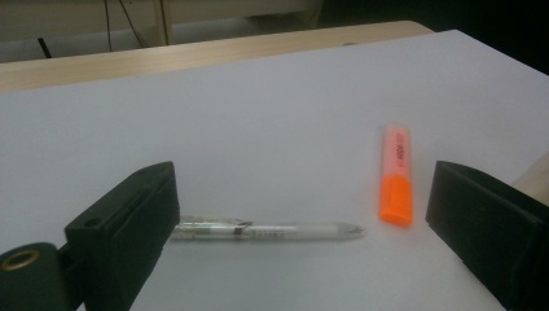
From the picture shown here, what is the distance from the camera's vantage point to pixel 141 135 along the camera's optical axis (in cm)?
24.8

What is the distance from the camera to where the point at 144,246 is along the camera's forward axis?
71 mm

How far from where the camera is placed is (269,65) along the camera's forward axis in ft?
1.182

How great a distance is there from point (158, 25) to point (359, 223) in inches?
54.97

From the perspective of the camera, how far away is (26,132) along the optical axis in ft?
0.762

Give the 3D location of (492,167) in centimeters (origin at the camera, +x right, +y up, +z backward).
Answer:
(22.3, -1.2, -28.5)

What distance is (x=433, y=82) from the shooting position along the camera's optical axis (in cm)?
39.4

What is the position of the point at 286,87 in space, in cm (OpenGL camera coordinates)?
(1.4, 8.0, -33.2)

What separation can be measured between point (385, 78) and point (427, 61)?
11.5 centimetres

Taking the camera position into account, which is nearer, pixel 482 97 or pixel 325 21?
pixel 482 97

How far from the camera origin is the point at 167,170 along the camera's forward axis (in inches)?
3.35

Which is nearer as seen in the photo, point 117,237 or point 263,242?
point 117,237

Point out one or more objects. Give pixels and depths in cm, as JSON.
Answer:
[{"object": "highlighter", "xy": [396, 175], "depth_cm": 23.9}, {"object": "pen", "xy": [266, 230], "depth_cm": 19.8}]

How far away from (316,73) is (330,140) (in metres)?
0.124

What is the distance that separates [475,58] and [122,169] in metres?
0.552

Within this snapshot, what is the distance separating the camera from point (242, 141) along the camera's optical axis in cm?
26.1

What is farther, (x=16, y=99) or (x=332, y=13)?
(x=332, y=13)

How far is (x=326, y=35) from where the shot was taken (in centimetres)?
50.3
